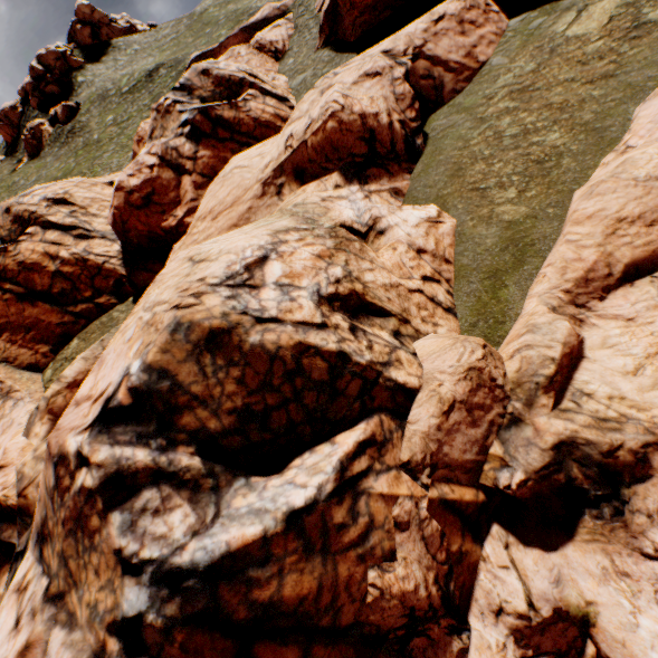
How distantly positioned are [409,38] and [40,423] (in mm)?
25959

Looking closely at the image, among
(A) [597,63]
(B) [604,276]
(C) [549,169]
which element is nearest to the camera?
(B) [604,276]

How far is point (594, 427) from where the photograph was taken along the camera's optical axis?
6.92 meters

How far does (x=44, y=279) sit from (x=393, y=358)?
25661 millimetres

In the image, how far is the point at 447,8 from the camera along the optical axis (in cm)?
1884

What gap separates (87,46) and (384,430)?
85639 mm

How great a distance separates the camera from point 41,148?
187 feet

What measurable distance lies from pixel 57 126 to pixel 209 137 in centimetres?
5026

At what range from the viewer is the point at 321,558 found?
6.39 m

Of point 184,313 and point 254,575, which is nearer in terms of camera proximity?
point 254,575

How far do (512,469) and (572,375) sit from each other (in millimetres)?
2547

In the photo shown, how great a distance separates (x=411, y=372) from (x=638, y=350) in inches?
186

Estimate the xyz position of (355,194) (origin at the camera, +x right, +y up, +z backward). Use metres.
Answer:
(1.16, 5.66, -15.06)

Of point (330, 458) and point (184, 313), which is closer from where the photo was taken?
point (330, 458)

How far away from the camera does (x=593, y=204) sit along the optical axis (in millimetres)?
8913

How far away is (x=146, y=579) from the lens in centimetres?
612

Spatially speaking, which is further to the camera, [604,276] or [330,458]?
[604,276]

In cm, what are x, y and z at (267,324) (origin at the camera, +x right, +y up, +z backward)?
(-134, 10, -792)

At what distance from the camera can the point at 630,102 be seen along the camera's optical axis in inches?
492

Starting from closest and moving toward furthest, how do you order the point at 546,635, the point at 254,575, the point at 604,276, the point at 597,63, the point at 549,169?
the point at 254,575
the point at 546,635
the point at 604,276
the point at 549,169
the point at 597,63

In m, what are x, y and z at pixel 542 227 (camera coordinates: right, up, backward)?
(7.16, 3.40, -11.75)

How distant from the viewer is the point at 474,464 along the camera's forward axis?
7.66 meters

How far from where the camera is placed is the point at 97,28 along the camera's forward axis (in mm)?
62488
